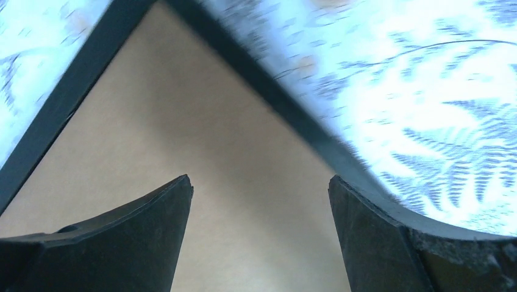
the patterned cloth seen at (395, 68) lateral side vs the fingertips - right
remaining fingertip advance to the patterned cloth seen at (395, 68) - 0.067m
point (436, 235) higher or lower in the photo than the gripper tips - lower
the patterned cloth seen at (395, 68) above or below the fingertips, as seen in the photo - above
